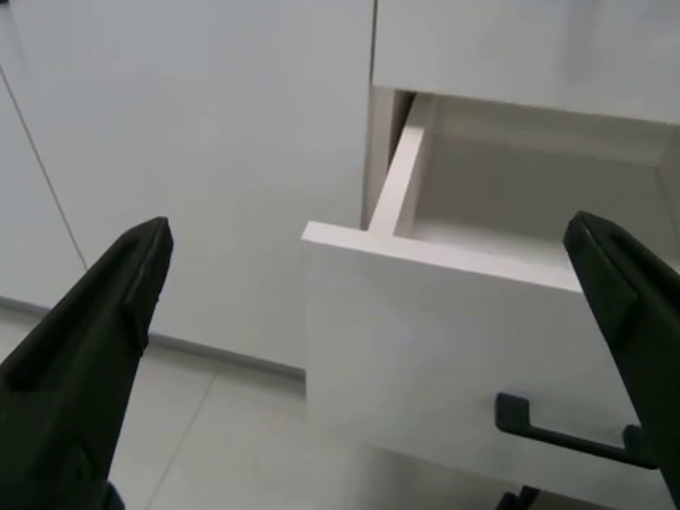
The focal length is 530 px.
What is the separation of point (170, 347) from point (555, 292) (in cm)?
68.7

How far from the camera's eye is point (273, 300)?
64.2cm

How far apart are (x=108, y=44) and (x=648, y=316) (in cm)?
51.5

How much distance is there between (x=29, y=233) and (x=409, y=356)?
572 millimetres

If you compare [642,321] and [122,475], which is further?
[122,475]

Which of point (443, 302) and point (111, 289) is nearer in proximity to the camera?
point (111, 289)

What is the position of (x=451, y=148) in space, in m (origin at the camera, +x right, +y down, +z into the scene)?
(0.143, -0.138, 0.681)

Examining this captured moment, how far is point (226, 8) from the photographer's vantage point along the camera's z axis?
17.17 inches

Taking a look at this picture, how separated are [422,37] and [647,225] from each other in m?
0.362

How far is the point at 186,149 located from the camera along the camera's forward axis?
21.11 inches

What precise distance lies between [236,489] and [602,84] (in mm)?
636

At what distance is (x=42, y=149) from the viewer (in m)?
0.587

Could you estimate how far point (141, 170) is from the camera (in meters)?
0.568

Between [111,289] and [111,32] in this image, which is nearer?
[111,289]

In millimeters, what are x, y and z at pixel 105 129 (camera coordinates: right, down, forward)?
(-246, -132, 545)

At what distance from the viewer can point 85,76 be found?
20.17 inches

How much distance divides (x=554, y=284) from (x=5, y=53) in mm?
552

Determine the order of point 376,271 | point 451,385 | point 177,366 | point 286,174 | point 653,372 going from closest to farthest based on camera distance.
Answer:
1. point 653,372
2. point 376,271
3. point 451,385
4. point 286,174
5. point 177,366

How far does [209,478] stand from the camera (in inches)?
27.92

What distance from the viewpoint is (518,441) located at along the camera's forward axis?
388 millimetres

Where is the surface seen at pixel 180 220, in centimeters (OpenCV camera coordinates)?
(-18.4, -4.0, 60.0)

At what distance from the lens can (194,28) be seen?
45.4 centimetres

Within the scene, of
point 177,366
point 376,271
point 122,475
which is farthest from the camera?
point 177,366
